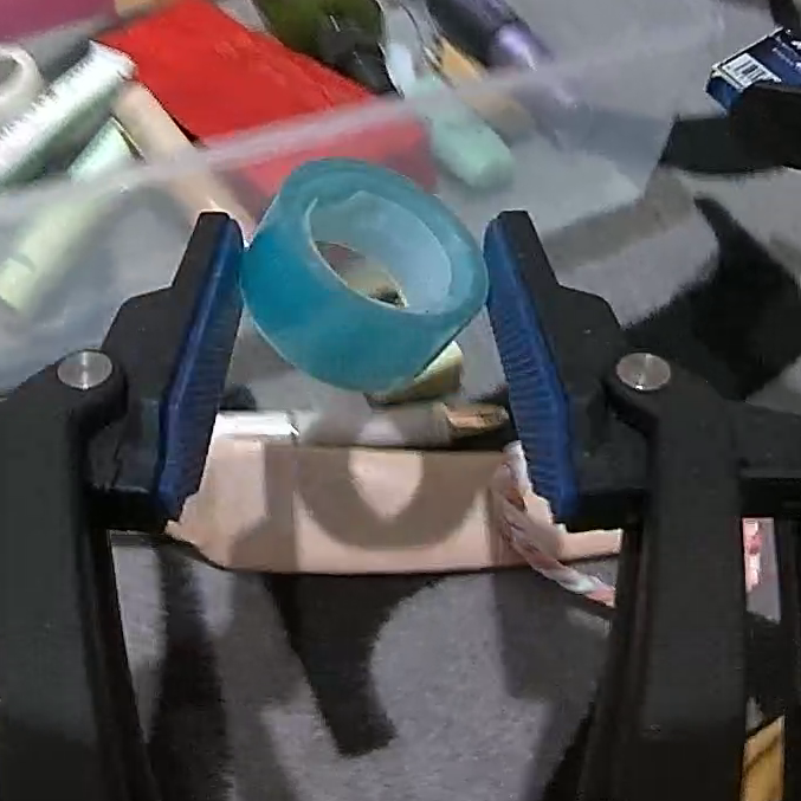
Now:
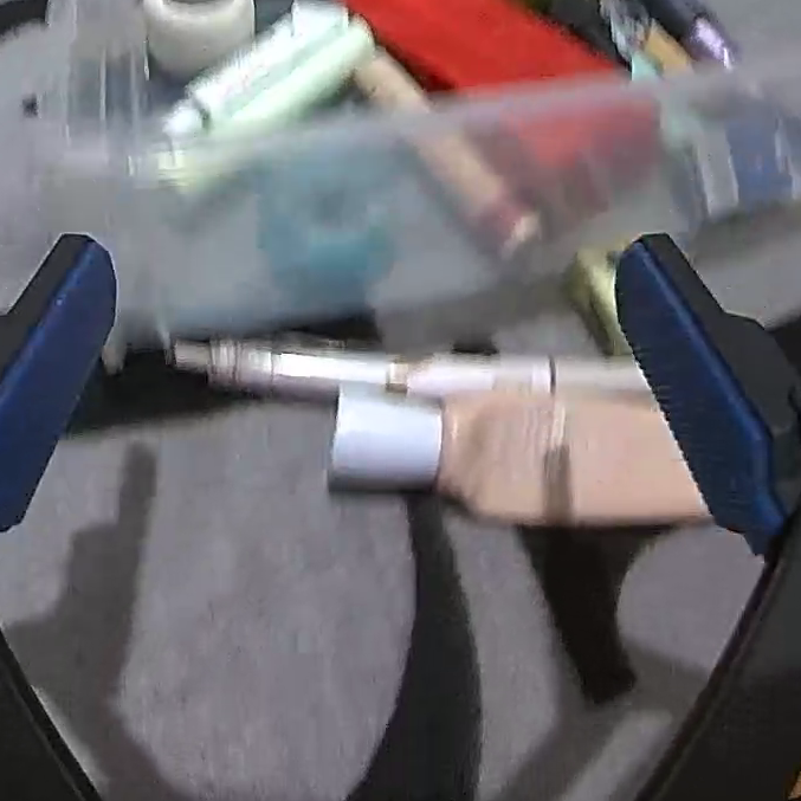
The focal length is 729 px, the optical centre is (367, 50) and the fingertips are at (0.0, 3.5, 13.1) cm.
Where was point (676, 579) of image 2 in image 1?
[437, 632]
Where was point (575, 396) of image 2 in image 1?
[316, 446]
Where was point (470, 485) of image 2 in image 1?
[202, 535]
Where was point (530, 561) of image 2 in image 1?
[279, 610]
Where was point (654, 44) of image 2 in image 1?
[448, 59]
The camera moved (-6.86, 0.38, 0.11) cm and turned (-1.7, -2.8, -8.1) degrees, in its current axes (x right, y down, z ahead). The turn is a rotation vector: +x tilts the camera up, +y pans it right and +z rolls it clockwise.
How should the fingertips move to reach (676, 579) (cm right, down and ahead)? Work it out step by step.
Match in image 1: (437, 632)
Lens distortion: too large to triangulate
Estimated depth ≈ 12.6 cm
Right of the camera ≈ 7.3 cm
Down from the camera ≈ 12.5 cm
Offset = (right, down, depth) - fingertips = (7.3, 12.5, 12.6) - (0.0, 3.5, 13.1) = (7.3, 9.0, -0.5) cm
Would closing now pinch that exact spot? no
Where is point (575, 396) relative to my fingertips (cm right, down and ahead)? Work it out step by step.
Match in image 1: (316, 446)
Lens distortion: too large to triangulate
Estimated depth ≈ 15.9 cm
Right of the camera ≈ 5.1 cm
Down from the camera ≈ 8.5 cm
Offset = (right, down, depth) - fingertips = (5.1, 8.5, 15.9) - (0.0, 3.5, 13.1) = (5.1, 5.0, 2.8) cm
Would closing now pinch that exact spot? no
